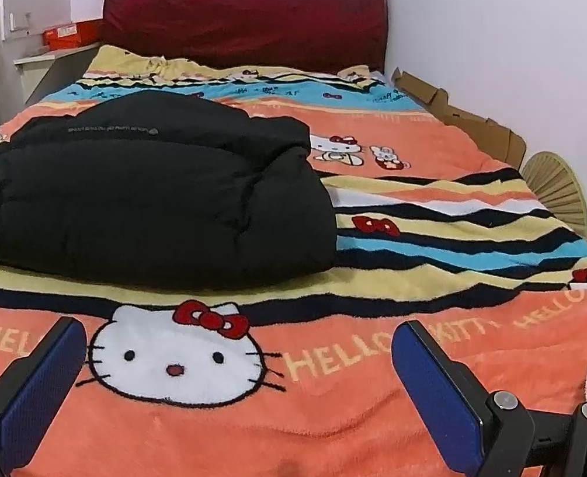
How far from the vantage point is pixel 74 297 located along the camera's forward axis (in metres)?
0.318

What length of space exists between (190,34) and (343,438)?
1.788 metres

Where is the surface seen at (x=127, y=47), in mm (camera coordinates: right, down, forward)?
(-815, -967, 1489)

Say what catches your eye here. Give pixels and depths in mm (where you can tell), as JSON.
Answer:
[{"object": "blanket", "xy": [232, 462], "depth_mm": 204}, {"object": "straw fan", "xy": [556, 186]}]

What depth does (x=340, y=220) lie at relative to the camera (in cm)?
54.5

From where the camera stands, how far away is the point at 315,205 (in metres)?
0.376

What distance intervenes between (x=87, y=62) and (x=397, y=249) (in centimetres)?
176.2

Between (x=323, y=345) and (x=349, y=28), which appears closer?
(x=323, y=345)

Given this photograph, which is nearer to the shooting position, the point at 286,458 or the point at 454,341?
the point at 286,458

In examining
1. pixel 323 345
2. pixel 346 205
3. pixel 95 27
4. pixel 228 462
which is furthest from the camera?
pixel 95 27

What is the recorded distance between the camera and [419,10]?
1.250 meters

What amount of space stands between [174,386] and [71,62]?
1.744 m

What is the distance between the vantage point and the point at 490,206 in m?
0.606

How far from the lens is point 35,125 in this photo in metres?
0.387

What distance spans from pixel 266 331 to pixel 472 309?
9.55 inches

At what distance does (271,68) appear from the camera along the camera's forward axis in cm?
156.9

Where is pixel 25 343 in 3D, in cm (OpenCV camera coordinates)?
(-23.1, 9.9, 24.3)

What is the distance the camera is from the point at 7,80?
111.1 centimetres
